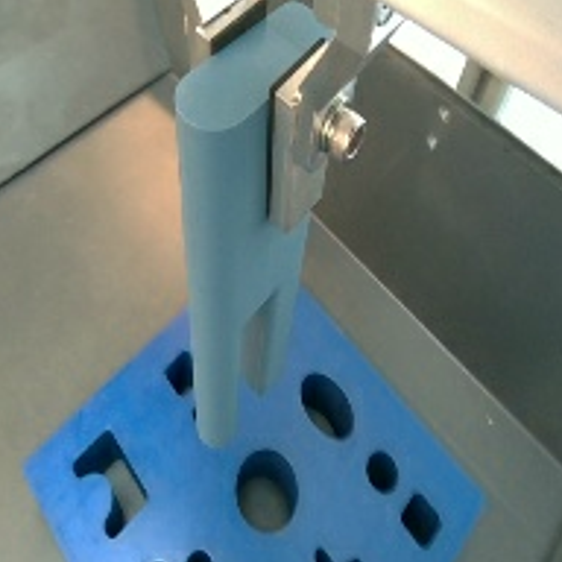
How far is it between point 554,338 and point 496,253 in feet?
0.213

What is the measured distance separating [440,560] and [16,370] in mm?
353

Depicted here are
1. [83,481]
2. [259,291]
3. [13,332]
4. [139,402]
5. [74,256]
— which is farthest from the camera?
[74,256]

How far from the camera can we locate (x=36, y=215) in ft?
1.489

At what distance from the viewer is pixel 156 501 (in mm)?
304

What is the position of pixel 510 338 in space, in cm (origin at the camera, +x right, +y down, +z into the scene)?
(19.1, 3.6, 40.0)

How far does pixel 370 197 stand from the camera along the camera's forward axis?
1.458 feet

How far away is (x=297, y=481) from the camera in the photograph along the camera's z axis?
0.323 metres

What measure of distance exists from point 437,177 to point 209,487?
0.263m

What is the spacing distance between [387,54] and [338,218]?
133mm

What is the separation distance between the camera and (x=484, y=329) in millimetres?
414

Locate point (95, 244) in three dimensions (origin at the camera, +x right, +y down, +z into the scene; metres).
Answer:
(-0.188, -0.028, 0.447)

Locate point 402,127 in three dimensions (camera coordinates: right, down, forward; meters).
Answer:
(0.104, -0.099, 0.401)

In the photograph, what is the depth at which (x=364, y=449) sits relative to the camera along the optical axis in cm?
34.0

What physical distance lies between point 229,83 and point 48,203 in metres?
0.416

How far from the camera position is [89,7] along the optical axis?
475 millimetres

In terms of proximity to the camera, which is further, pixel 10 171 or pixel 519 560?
pixel 10 171

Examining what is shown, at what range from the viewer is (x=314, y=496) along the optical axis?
32.0 cm

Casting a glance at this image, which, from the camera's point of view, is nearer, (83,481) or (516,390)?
(83,481)

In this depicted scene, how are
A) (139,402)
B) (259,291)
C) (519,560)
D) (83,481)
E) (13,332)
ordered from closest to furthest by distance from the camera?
(259,291) → (83,481) → (139,402) → (519,560) → (13,332)

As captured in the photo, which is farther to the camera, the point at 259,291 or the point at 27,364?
the point at 27,364

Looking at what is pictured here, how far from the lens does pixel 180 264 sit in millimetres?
449

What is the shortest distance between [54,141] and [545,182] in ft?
1.561
